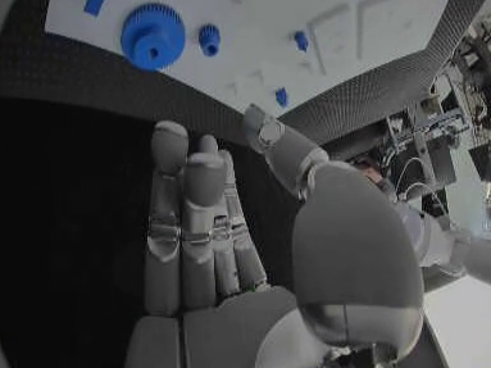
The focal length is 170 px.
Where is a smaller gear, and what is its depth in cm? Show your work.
Location: (209, 40)
Edge pixels: (209, 23), (209, 57)
Apparent size = 57 - 23 = 34 px
Real size: about 2.8 cm
Depth = focal length * real size / apparent size = 170 * 2.8 / 34 = 14.0 cm
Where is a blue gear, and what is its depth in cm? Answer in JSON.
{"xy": [151, 35], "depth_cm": 9.8}
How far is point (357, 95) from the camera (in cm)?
37.1
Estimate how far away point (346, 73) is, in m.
0.274
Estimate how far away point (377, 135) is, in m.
1.244
